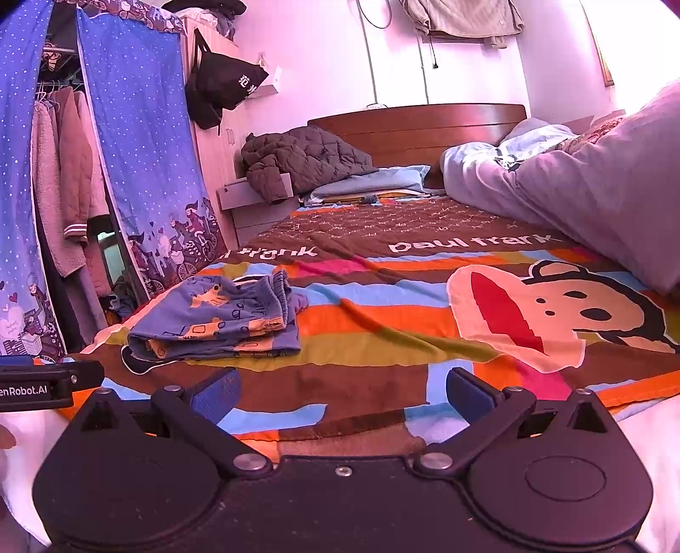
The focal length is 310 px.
1. Less than 300 mm from the camera: is that where the spot at (x=78, y=220) is?
no
2. how far is the spot at (x=259, y=421) from the spot at (x=268, y=140) in real life
1831 mm
3. From this vantage point, how far off is the spot at (x=493, y=179)?
945 mm
4. How much distance separates the camera from the spot at (x=313, y=166)?
1586 mm
5. Assess if the spot at (x=259, y=421) is at a larger distance from the camera than the spot at (x=336, y=372).
no
